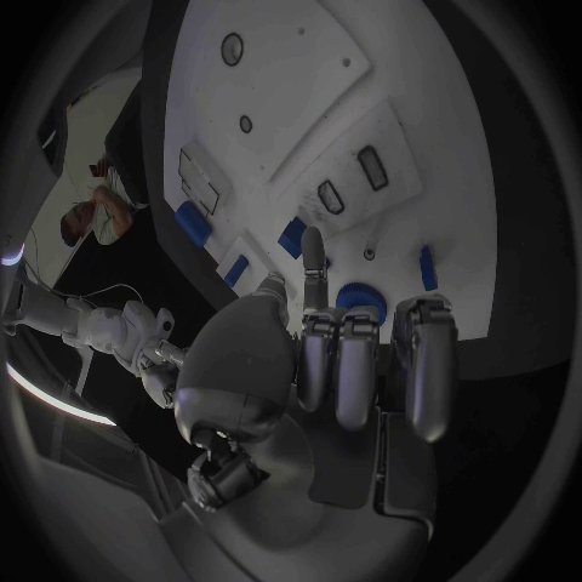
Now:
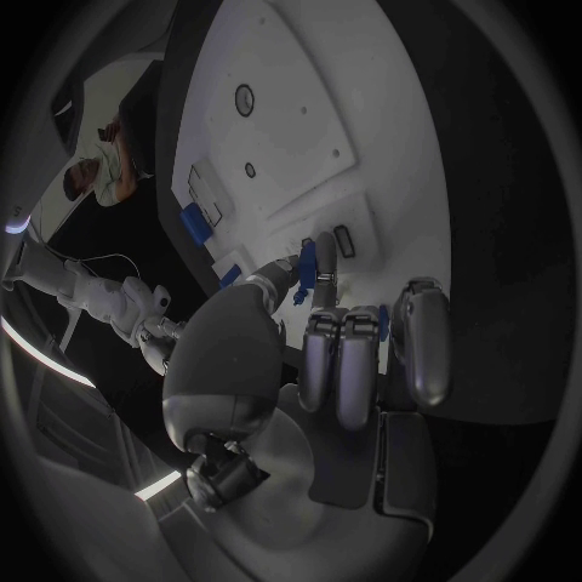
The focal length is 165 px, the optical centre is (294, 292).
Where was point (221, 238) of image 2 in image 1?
[221, 232]
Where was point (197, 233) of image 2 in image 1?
[194, 232]
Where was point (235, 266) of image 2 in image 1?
[241, 257]
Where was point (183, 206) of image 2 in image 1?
[177, 208]
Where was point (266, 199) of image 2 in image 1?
[268, 152]
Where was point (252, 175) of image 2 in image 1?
[249, 129]
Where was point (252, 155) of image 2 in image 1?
[247, 107]
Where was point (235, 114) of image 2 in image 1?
[223, 68]
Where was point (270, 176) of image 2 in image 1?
[271, 119]
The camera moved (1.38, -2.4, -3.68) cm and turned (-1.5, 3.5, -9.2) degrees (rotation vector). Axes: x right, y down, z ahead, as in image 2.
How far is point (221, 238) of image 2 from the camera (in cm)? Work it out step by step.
In image 1: (221, 232)
Lens distortion: too large to triangulate
Estimated depth: about 26.1 cm
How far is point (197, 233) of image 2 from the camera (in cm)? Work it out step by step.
In image 1: (194, 232)
Lens distortion: too large to triangulate
Estimated depth: about 24.4 cm
